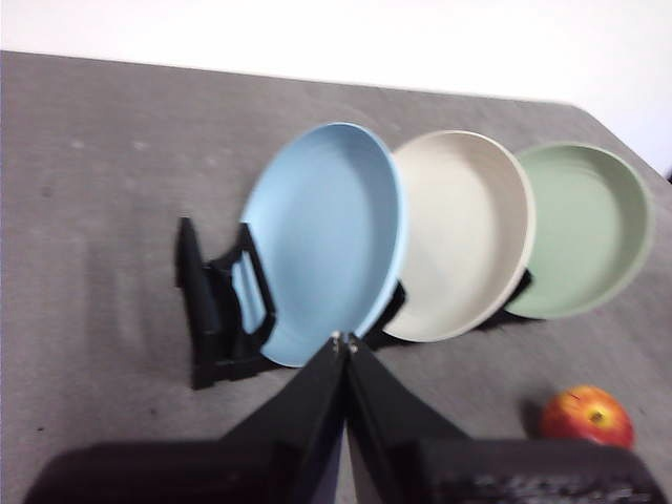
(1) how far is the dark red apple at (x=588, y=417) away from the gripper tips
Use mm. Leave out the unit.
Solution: 356
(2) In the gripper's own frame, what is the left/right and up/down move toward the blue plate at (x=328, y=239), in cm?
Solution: left: 1.3, down: 6.0
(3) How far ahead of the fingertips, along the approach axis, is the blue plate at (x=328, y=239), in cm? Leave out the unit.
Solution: 26.8
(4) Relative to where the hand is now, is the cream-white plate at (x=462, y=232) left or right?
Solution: right
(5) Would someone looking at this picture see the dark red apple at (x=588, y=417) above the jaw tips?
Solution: no
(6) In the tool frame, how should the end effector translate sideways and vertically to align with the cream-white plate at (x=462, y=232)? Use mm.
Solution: right: 111, down: 67
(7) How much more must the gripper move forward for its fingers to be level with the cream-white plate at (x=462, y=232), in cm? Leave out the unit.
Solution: 31.1
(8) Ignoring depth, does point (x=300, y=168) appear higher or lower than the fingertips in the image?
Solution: higher
